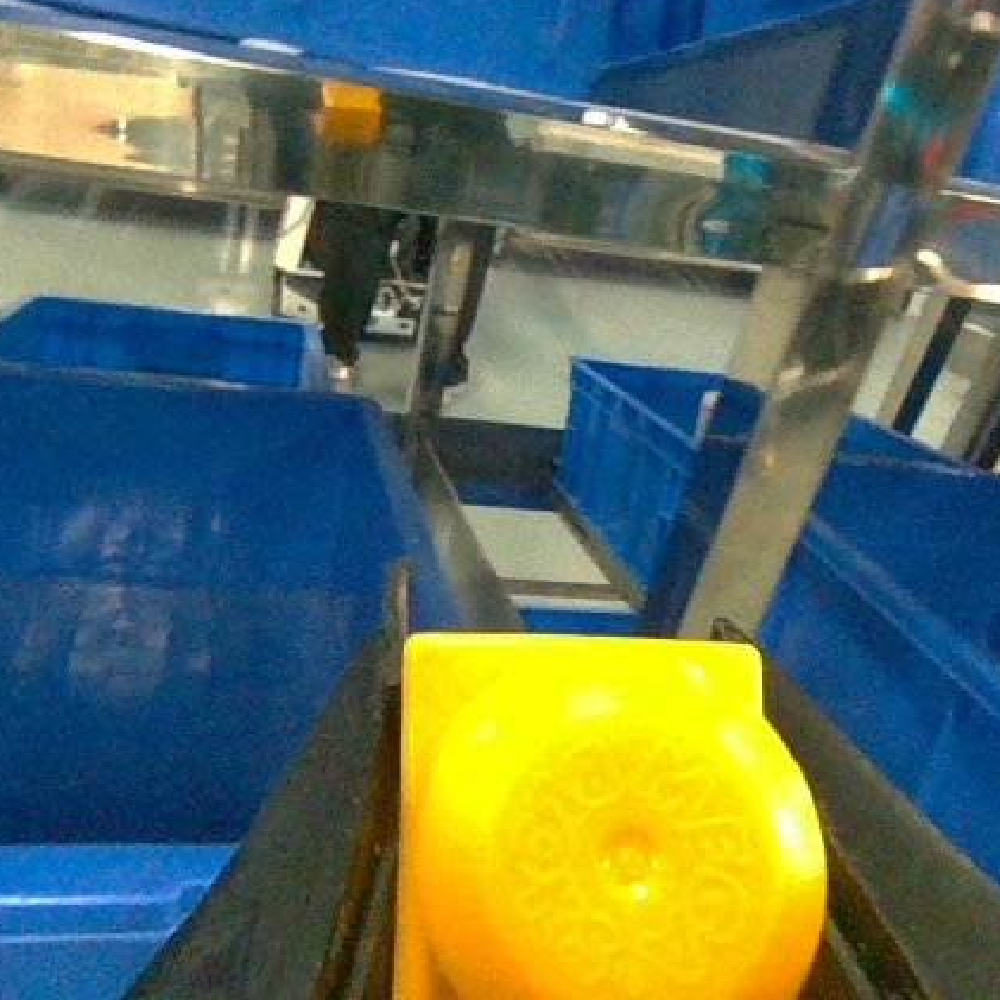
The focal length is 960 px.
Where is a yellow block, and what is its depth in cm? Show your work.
Pixel: (609, 834)
Edges: (402, 817), (818, 817)
Span in pixels = 818 − 402 = 416 px
Real span ≈ 2.8 cm
Distance = focal length × real span ÷ span in pixels = 960 × 2.8 ÷ 416 = 6.5 cm
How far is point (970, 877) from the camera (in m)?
0.066
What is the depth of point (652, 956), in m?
0.064
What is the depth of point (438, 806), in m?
0.068
